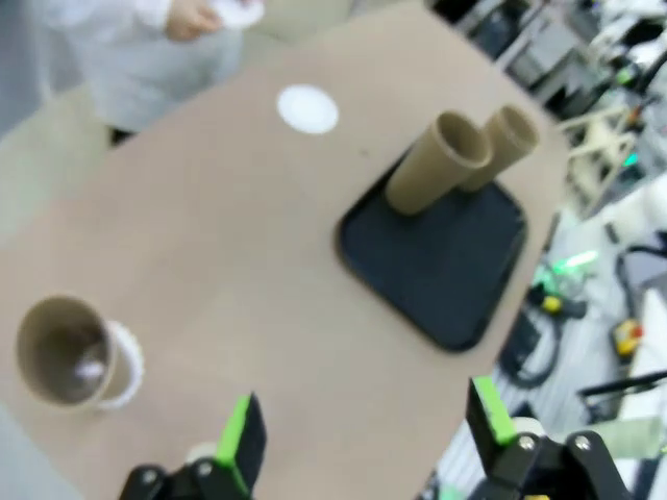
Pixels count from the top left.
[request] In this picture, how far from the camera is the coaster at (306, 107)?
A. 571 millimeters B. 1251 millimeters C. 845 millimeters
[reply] A. 571 millimeters
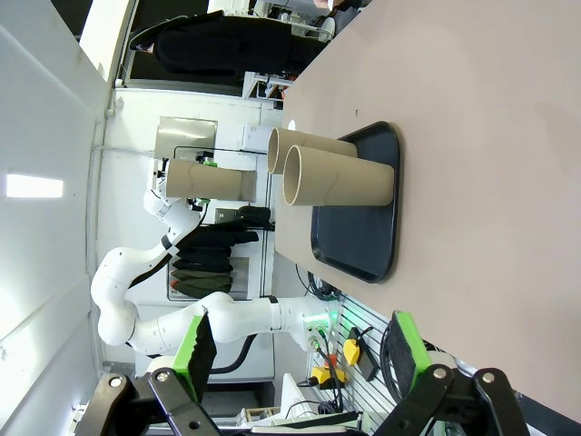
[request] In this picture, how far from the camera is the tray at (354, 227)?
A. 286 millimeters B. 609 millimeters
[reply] B. 609 millimeters
